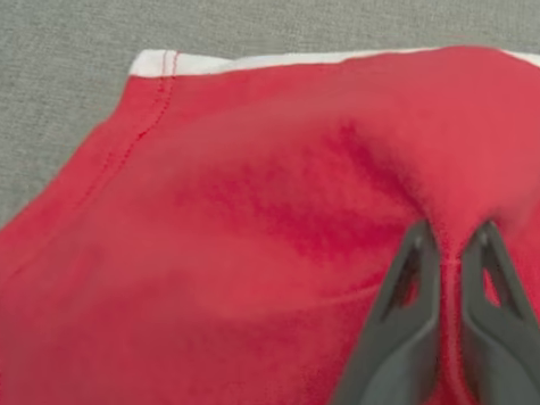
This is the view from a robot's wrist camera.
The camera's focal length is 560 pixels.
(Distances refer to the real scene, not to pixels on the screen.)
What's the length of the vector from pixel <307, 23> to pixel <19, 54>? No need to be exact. Straight line: 12 cm.
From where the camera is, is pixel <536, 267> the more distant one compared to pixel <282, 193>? Yes.
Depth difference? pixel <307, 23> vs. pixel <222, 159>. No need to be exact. 12 cm more distance.
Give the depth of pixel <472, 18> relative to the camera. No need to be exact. Its depth is about 27 cm.
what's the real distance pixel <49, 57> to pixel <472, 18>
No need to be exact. Looks like 19 cm.
